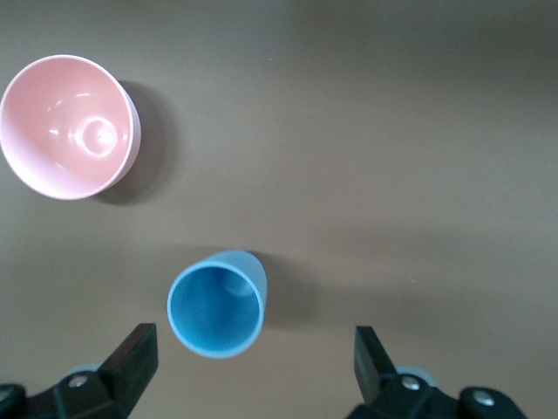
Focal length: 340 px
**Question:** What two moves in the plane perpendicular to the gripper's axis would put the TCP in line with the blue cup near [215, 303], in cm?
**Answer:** 5.5 centimetres to the left, 5.7 centimetres down

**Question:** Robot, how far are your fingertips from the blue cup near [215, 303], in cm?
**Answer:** approx. 19.8 centimetres

